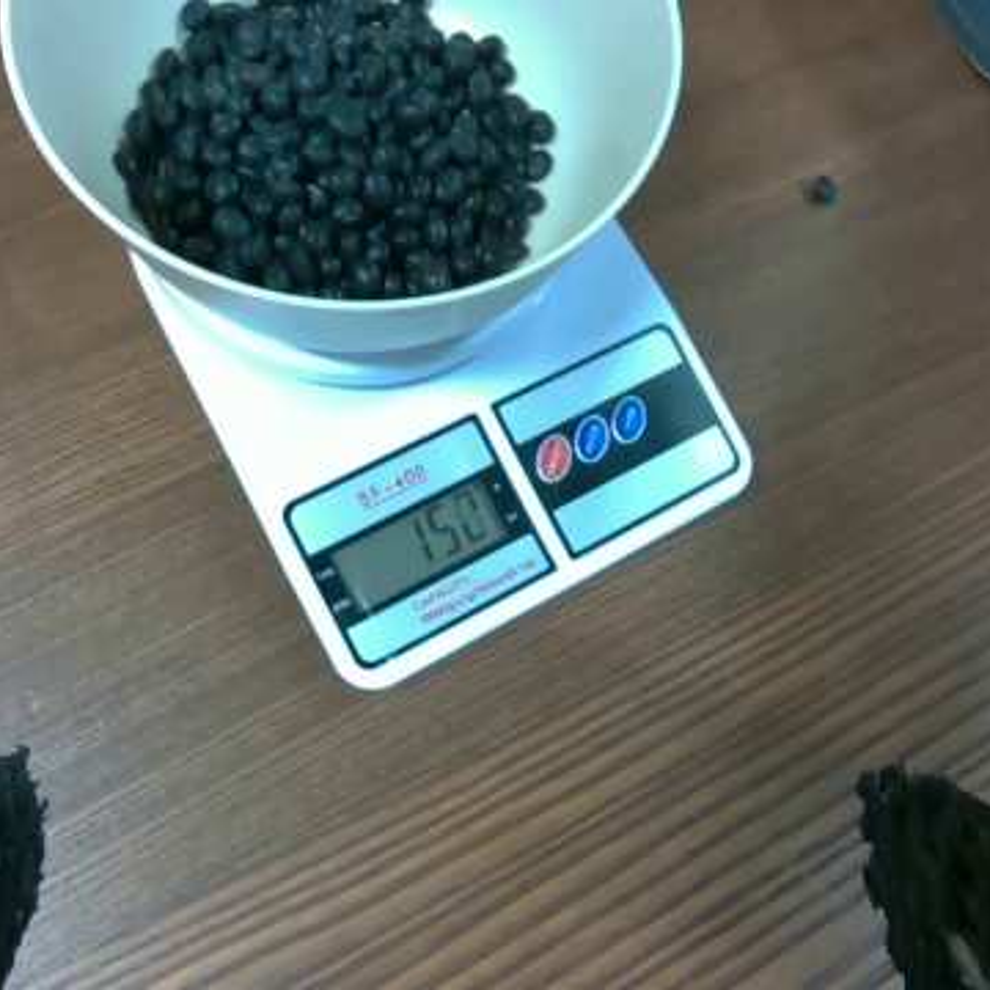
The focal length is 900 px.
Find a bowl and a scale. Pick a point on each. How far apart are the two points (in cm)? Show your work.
Bowl: pixel (592, 45), depth ≈ 26.5 cm
Scale: pixel (463, 468), depth ≈ 27.8 cm
Offset in the image plane ≈ 13.2 cm
Depth offset = 27.8 - 26.5 = 1.3 cm
Distance = √(offset in the image plane² + depth offset²) = √(13.2² + 1.3²) = 13.3 cm
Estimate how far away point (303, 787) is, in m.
0.268
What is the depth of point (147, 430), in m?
0.291
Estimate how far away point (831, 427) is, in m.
0.321
